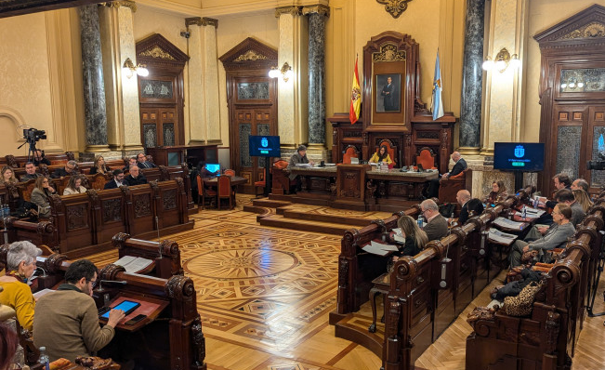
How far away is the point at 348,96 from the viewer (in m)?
13.7

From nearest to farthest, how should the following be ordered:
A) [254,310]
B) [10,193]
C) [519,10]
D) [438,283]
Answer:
[438,283] → [254,310] → [10,193] → [519,10]

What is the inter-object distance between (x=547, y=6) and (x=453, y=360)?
8845mm

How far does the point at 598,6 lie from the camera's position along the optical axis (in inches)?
408

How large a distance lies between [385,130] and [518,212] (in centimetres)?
534

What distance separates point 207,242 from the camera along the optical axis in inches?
377

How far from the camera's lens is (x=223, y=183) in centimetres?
1251

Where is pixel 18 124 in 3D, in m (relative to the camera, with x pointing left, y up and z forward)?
(6.01, 1.28, 11.72)

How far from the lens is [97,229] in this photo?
8861 millimetres

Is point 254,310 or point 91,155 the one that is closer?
point 254,310

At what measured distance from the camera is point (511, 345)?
392cm

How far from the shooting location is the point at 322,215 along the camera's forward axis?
10.7m

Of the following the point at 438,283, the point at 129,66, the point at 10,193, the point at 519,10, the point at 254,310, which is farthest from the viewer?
the point at 129,66

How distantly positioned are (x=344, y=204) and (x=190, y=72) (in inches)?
254

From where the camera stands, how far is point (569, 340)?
14.9 feet

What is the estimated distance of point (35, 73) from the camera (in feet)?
39.4

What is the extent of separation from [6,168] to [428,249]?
294 inches

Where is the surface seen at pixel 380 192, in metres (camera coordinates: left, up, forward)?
(-1.61, -0.16, 11.25)

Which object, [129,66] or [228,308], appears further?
[129,66]

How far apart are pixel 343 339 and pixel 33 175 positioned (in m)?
6.66

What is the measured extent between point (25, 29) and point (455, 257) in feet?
34.4

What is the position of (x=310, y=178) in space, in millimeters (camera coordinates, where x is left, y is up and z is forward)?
(-186, 133, 12073)

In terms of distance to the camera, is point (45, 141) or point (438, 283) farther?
point (45, 141)
